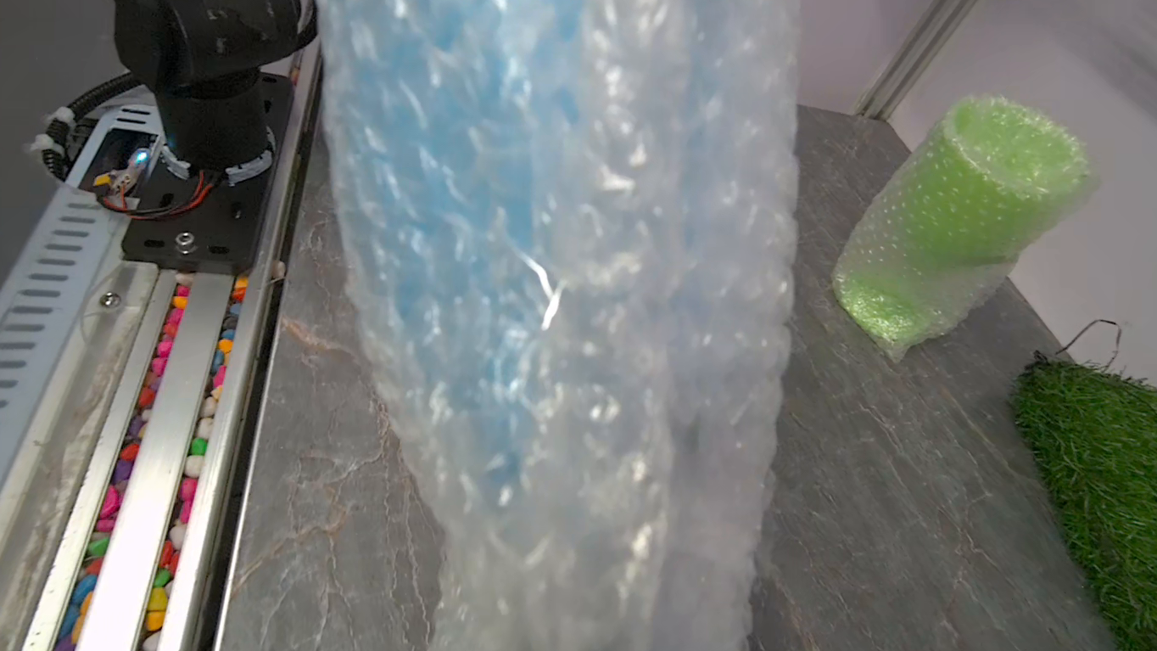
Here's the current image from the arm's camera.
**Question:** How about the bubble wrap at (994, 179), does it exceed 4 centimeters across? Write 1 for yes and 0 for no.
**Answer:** 1

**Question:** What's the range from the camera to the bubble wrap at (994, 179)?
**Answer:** 34.6 centimeters.

